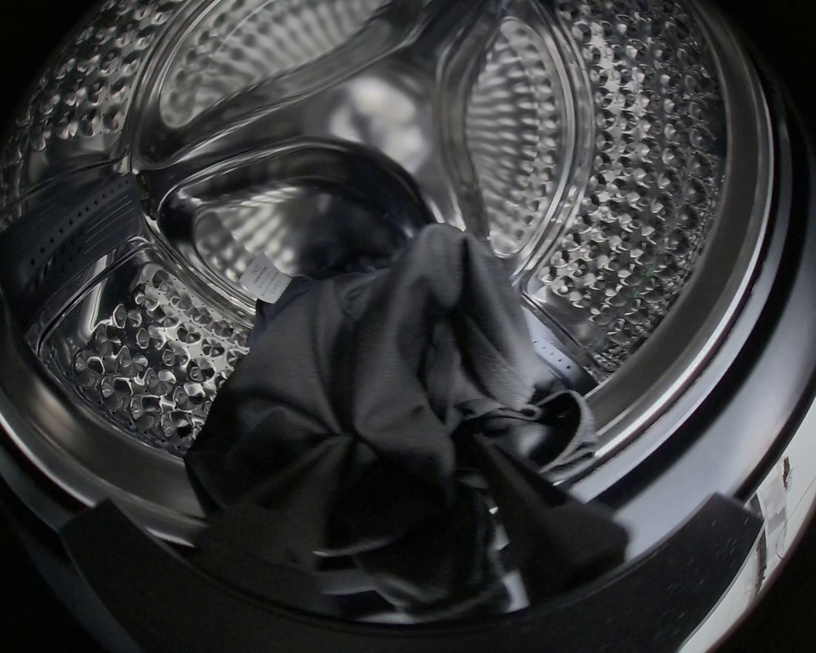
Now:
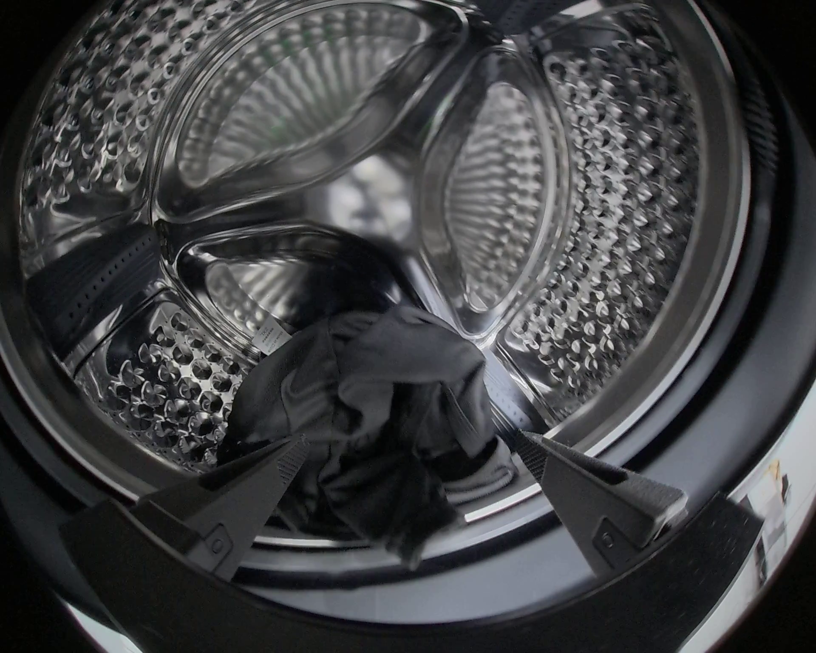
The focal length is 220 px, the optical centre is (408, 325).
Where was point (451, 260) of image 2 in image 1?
[474, 189]
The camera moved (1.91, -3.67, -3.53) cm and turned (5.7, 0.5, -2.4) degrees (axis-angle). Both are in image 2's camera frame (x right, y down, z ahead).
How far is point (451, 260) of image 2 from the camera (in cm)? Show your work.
In image 1: (474, 189)
Lens distortion: too large to triangulate
Depth ≈ 23.4 cm
